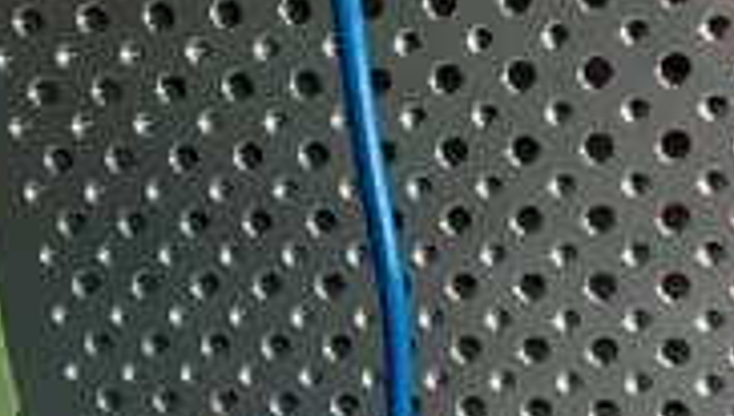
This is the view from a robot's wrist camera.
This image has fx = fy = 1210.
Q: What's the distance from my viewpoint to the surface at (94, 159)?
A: Around 368mm.
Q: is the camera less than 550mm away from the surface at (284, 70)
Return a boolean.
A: True
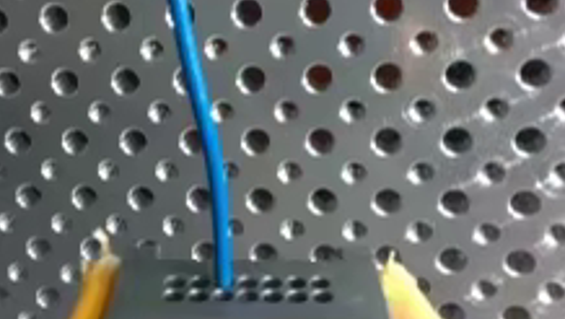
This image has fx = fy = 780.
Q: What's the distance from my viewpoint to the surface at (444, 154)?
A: Around 237mm.
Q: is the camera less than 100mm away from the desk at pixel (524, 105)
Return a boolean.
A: False
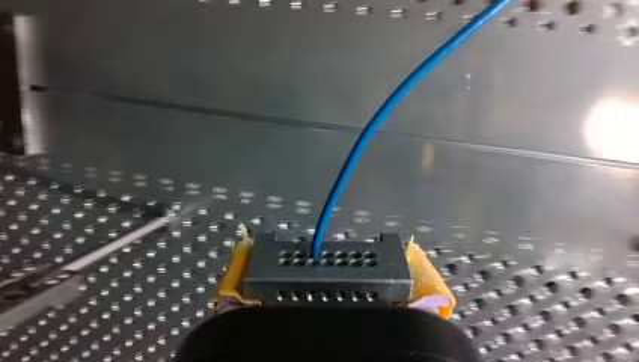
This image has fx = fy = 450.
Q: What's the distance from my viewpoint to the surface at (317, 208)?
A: Around 301mm.
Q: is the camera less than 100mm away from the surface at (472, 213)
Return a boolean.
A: False
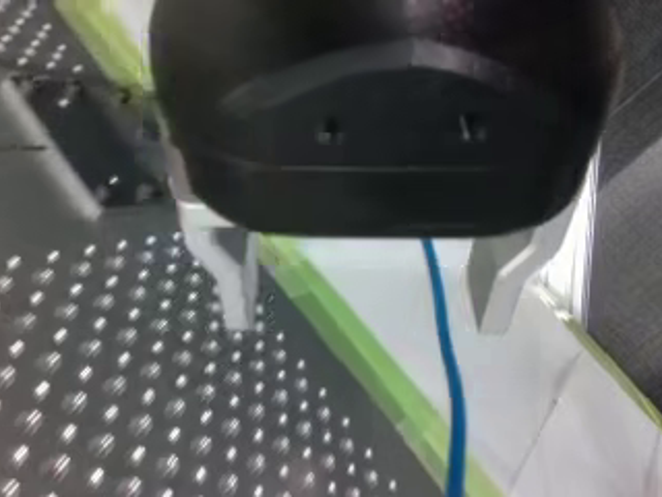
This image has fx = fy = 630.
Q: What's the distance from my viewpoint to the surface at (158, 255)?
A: Around 331mm.
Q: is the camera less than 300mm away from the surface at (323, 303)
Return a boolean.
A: False
